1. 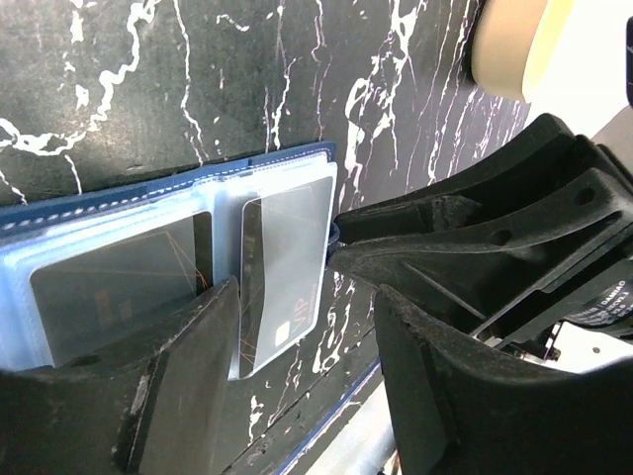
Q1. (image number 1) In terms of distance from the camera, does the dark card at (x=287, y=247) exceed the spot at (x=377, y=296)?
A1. Yep

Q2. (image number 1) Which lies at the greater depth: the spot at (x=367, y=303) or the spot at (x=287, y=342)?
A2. The spot at (x=367, y=303)

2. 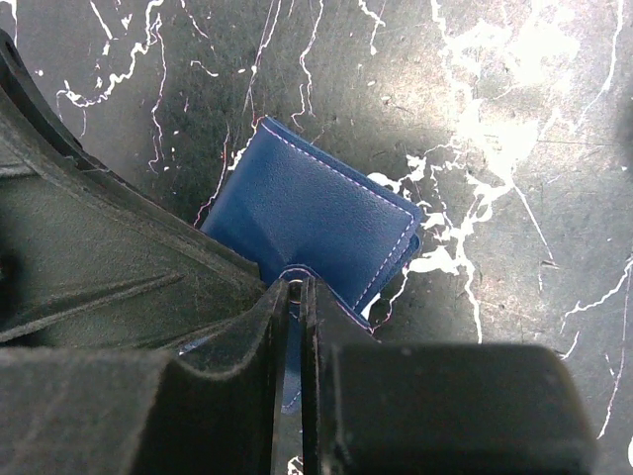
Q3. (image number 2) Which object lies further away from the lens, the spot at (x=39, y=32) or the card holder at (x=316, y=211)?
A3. The spot at (x=39, y=32)

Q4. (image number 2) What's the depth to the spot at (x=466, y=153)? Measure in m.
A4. 0.145 m

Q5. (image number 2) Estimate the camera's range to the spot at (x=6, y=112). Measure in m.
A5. 0.087 m

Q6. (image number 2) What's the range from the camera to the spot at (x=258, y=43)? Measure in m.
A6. 0.153 m

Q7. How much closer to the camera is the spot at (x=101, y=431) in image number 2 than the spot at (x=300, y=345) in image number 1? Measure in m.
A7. 0.217 m

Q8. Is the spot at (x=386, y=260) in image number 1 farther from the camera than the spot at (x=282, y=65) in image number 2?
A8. Yep

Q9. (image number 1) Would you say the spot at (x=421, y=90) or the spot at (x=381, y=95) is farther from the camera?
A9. The spot at (x=421, y=90)

